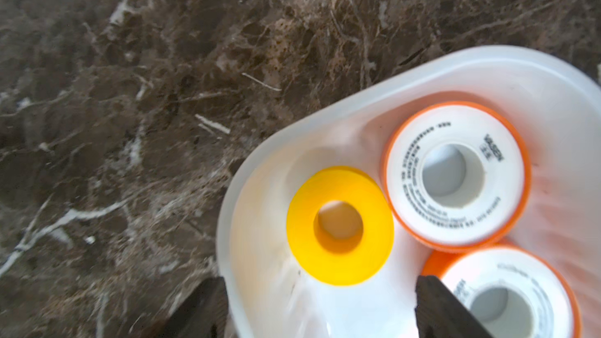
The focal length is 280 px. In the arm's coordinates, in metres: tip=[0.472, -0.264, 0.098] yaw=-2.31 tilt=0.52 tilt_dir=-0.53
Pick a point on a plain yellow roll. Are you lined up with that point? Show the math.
Plain yellow roll: at (342, 262)
Where the gripper would land: (332, 231)
Gap right in the image ~ 0.006 m
Gap up in the image ~ -0.012 m
Image right, in the arm's axes = (cos(yaw), sin(yaw)) = (cos(-2.31), sin(-2.31)) = (-0.674, -0.739)
Image up, in the arm's axes = (-sin(yaw), cos(yaw)) = (0.739, -0.674)
Move = gap right * image right + gap up * image up = 0.006 * (-0.674, -0.739) + (-0.012) * (0.739, -0.674) = (-0.013, 0.004) m
New position = tip + move = (0.472, -0.264) + (-0.013, 0.004) = (0.459, -0.260) m
Distance to move = sqrt((-0.013)**2 + 0.004**2) = 0.014 m
Lined up (within 0.02 m)? 0.014 < 0.02, so yes
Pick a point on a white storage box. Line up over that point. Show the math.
White storage box: at (594, 224)
Where the gripper would land: (332, 231)
Gap right in the image ~ 0.113 m
Gap up in the image ~ 0.015 m
Image right, in the arm's axes = (cos(yaw), sin(yaw)) = (cos(-2.31), sin(-2.31)) = (-0.674, -0.739)
Image up, in the arm's axes = (-sin(yaw), cos(yaw)) = (0.739, -0.674)
Move = gap right * image right + gap up * image up = 0.113 * (-0.674, -0.739) + 0.015 * (0.739, -0.674) = (-0.065, -0.094) m
New position = tip + move = (0.472, -0.264) + (-0.065, -0.094) = (0.407, -0.358) m
Distance to move = sqrt((-0.065)**2 + (-0.094)**2) = 0.114 m
Lined up before the move (within 0.02 m)? 0.114 >= 0.02, so no
